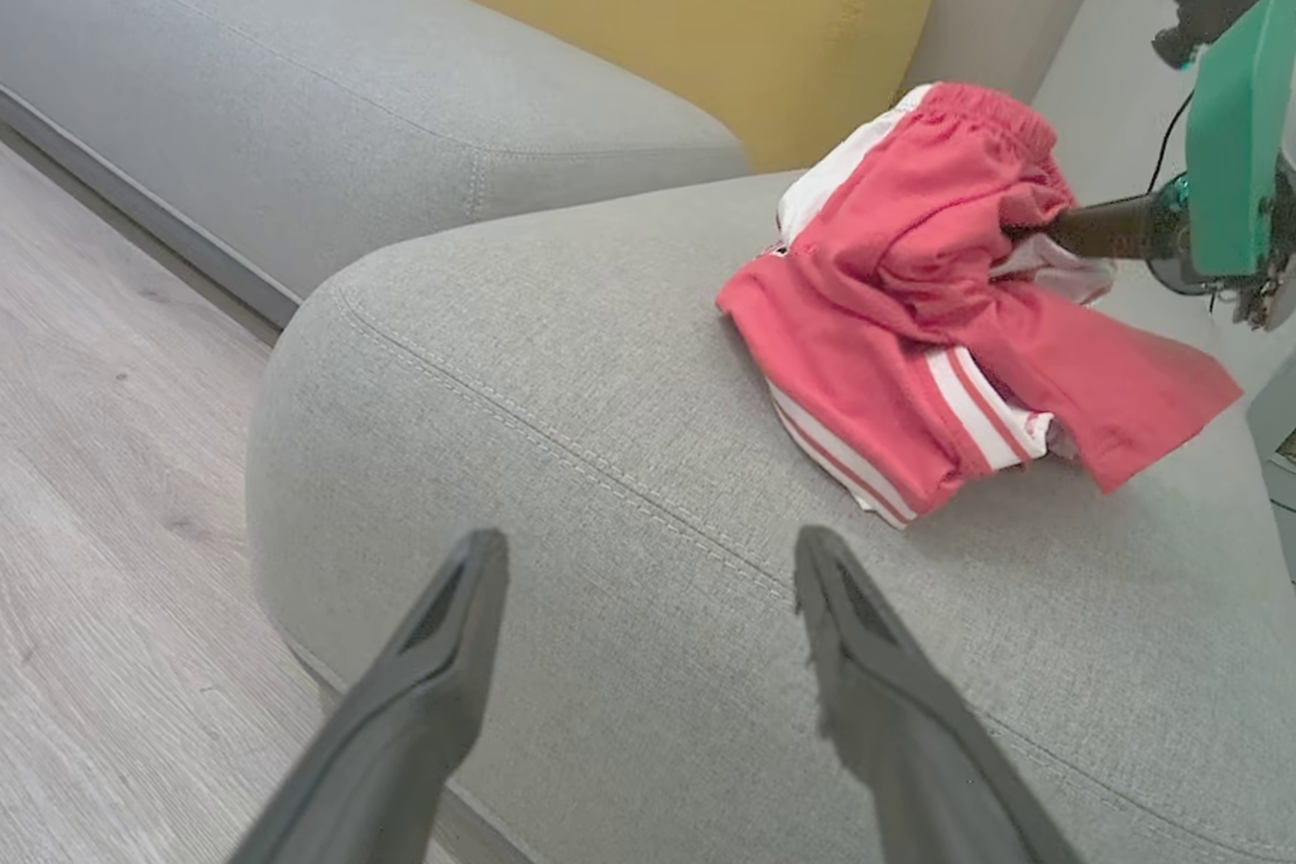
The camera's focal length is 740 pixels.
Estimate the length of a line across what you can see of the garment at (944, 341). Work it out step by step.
Real size ≈ 15.1 cm
Opposite edges: (800, 445), (1066, 254)
Apparent size = √((1066 − 800)² + (445 − 254)²) = 327 px
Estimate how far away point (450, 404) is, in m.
0.341
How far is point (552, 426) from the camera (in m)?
0.328
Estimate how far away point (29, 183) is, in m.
1.032
